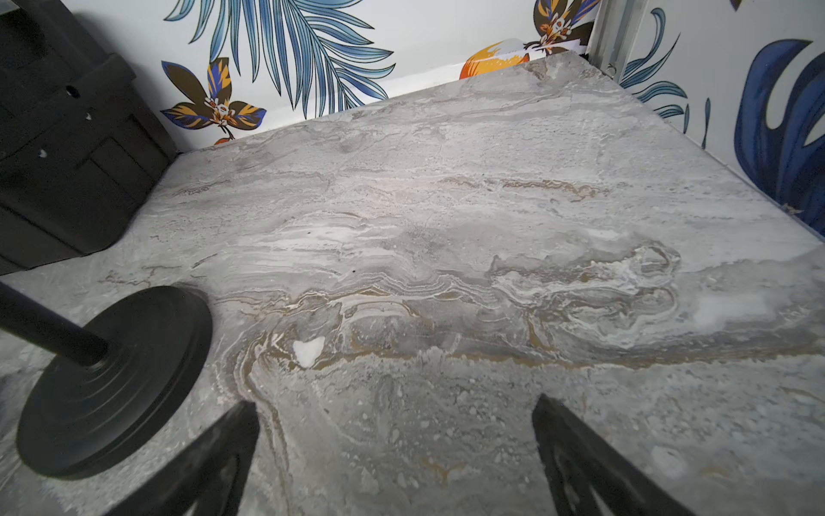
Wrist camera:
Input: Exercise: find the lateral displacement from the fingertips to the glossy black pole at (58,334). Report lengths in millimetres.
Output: Looks like 197 millimetres left.
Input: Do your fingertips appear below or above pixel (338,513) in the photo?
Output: The fingertips appear above pixel (338,513) in the photo.
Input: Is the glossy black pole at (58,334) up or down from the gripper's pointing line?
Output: Go down.
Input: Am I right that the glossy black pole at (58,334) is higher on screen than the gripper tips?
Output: Yes.
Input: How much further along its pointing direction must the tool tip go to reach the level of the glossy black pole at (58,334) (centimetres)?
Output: Looks like 6 centimetres.
